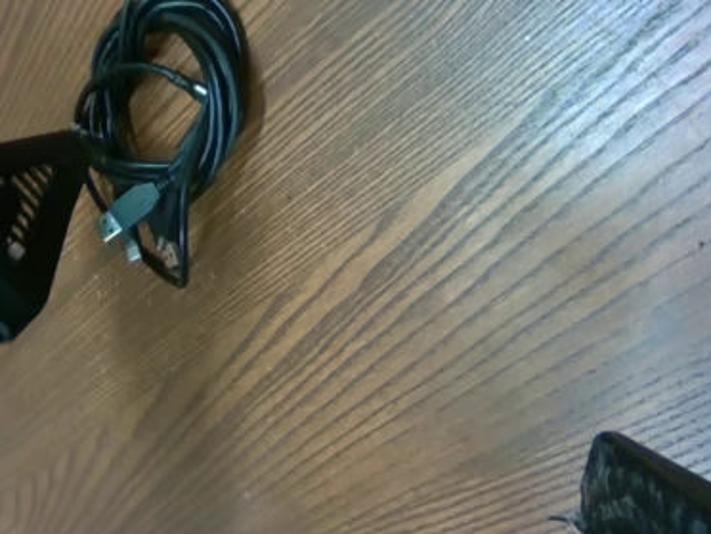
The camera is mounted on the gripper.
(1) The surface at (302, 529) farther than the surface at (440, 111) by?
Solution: 0.075 m
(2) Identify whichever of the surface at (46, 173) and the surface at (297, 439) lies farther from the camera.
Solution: The surface at (297, 439)
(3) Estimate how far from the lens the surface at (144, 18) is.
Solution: 0.313 m
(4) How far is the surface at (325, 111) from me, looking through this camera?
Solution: 0.286 m
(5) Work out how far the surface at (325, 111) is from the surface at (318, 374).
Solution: 0.129 m
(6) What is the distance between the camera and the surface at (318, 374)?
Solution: 0.315 m
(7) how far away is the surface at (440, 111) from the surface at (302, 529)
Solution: 0.227 m
